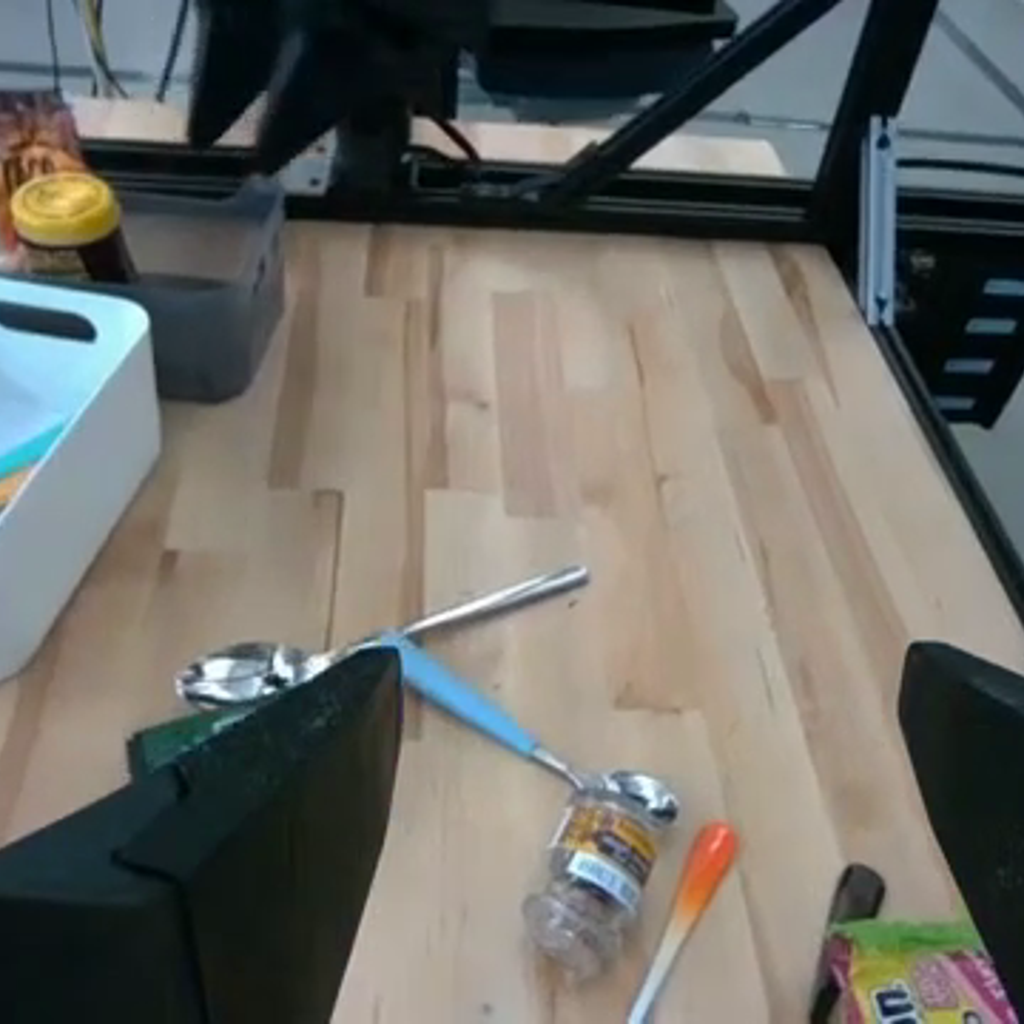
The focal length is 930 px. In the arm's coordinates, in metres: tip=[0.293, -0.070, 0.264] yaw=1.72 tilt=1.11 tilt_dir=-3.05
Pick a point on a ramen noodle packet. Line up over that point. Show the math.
Ramen noodle packet: pixel (914, 977)
Going straight down, the gripper lands: below the image
Error right in the image ~ 0.133 m
Error up in the image ~ 0.041 m
Image right, in the arm's axes = (cos(yaw), sin(yaw)) = (cos(1.72), sin(1.72)) = (-0.149, 0.989)
Image up, in the arm's axes = (-sin(yaw), cos(yaw)) = (-0.989, -0.149)
Move = error right * image right + error up * image up = 0.133 * (-0.149, 0.989) + 0.041 * (-0.989, -0.149) = (-0.060, 0.125) m
New position = tip + move = (0.293, -0.070) + (-0.060, 0.125) = (0.233, 0.055) m
Distance to move = sqrt((-0.060)**2 + 0.125**2) = 0.139 m
Lined up to begin with (within 0.02 m)? 0.139 >= 0.02, so no
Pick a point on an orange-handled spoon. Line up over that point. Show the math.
Orange-handled spoon: pixel (712, 854)
Going straight down, the gripper lands: below the image
Error right in the image ~ 0.078 m
Error up in the image ~ 0.101 m
Image right, in the arm's axes = (cos(yaw), sin(yaw)) = (cos(1.72), sin(1.72)) = (-0.149, 0.989)
Image up, in the arm's axes = (-sin(yaw), cos(yaw)) = (-0.989, -0.149)
Move = error right * image right + error up * image up = 0.078 * (-0.149, 0.989) + 0.101 * (-0.989, -0.149) = (-0.112, 0.062) m
New position = tip + move = (0.293, -0.070) + (-0.112, 0.062) = (0.181, -0.008) m
Distance to move = sqrt((-0.112)**2 + 0.062**2) = 0.128 m
Lined up to begin with (within 0.02 m)? 0.128 >= 0.02, so no
